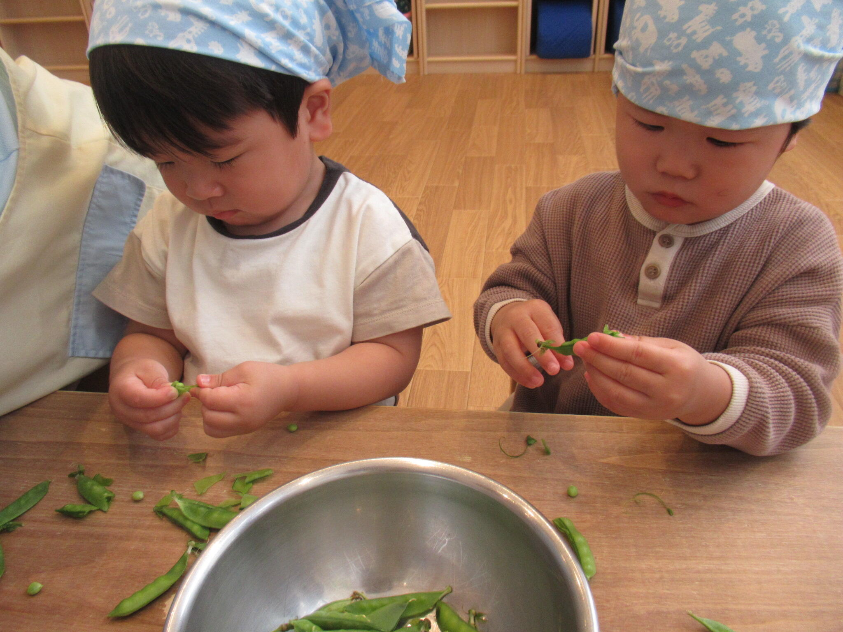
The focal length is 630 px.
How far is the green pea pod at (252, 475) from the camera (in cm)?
71.0
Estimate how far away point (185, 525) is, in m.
0.658
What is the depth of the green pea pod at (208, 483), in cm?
70.5
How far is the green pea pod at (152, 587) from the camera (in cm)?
59.0
